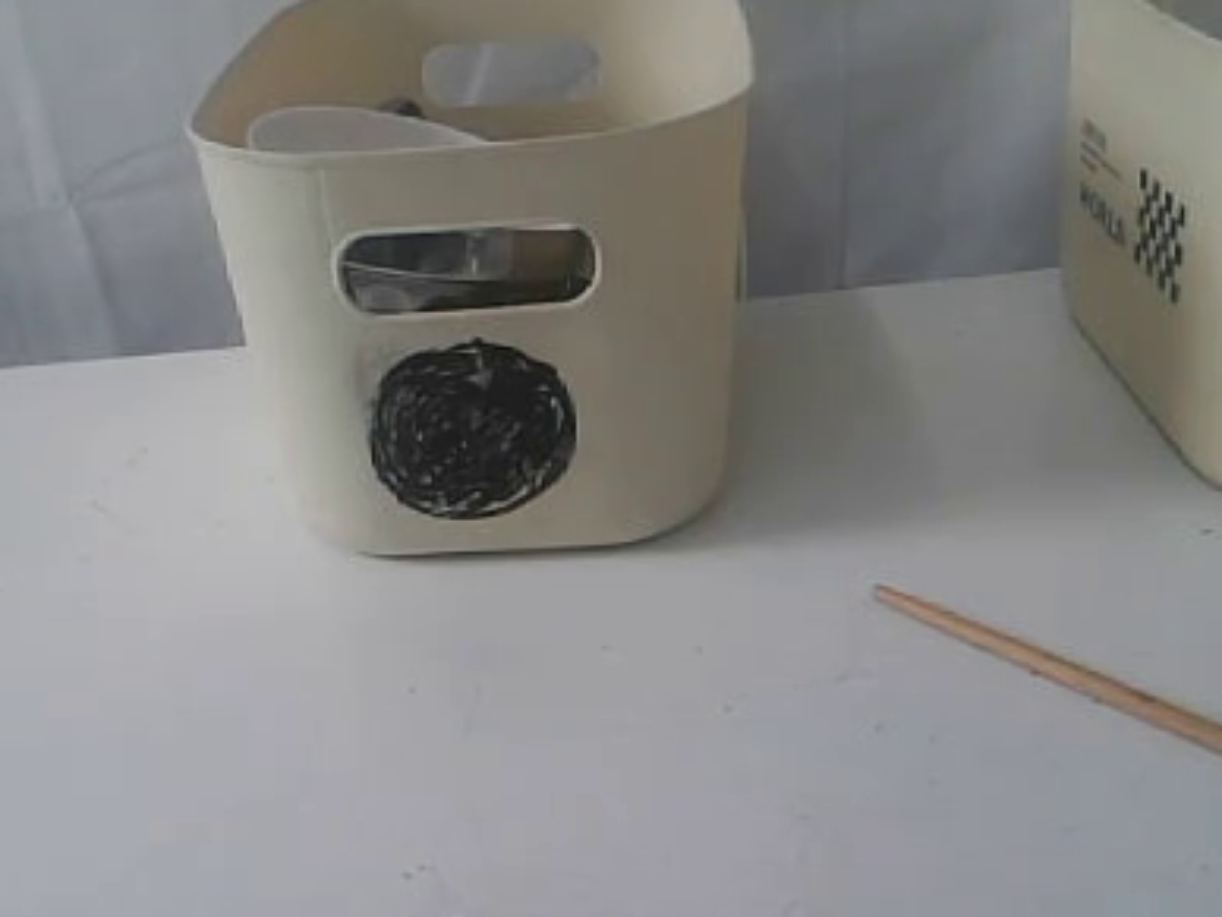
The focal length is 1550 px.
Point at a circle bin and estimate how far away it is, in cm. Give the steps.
Position in the image: (546, 408)
Endpoints: (231, 274), (738, 251)
Size in the image = sqrt((738 - 231)^2 + (274 - 251)^2) = 508 px
Actual size ≈ 15.7 cm
Distance = focal length * actual size / size in the image = 1550 * 15.7 / 508 = 47.9 cm
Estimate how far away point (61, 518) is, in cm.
58.8
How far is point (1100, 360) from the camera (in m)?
0.619
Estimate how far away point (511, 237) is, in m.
0.466
